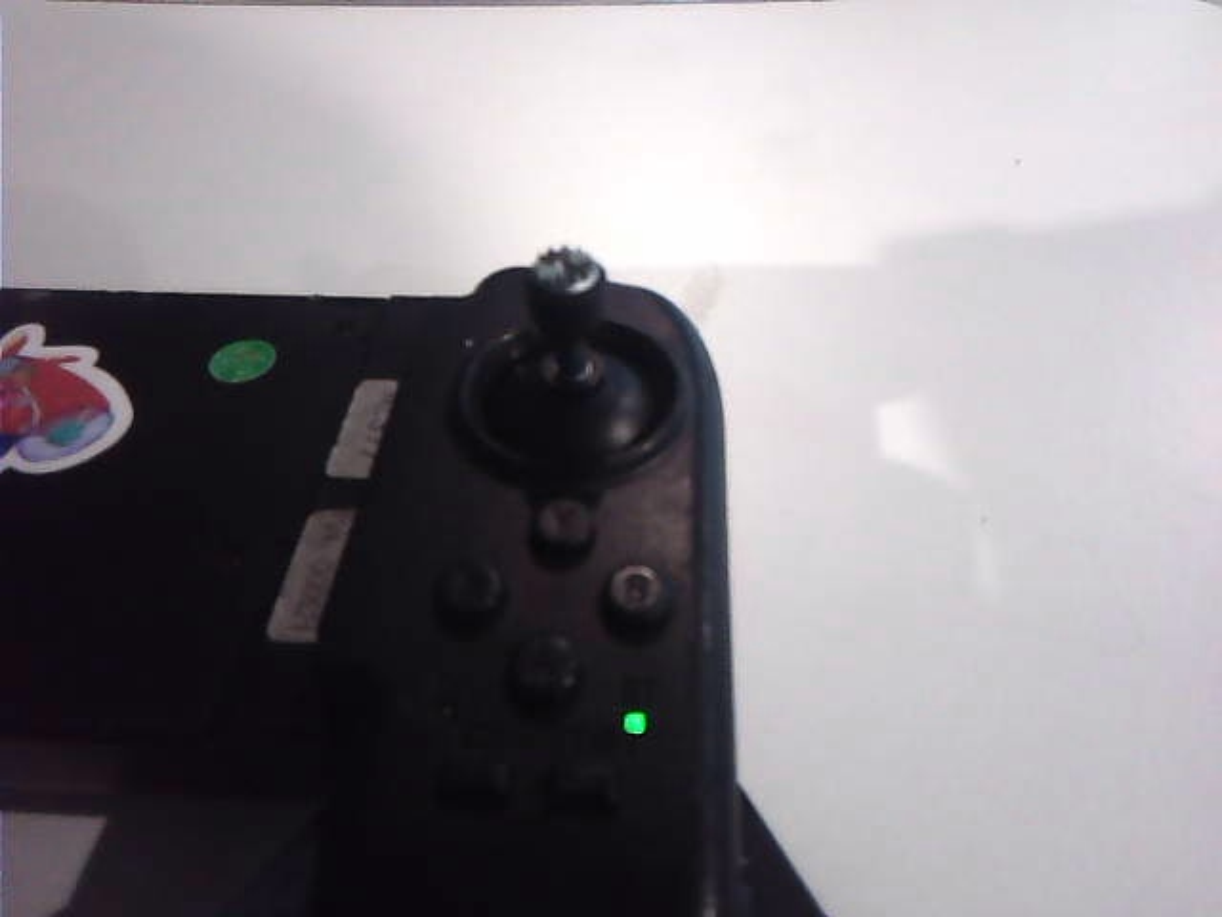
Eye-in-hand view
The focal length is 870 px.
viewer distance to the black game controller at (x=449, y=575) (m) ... 0.095
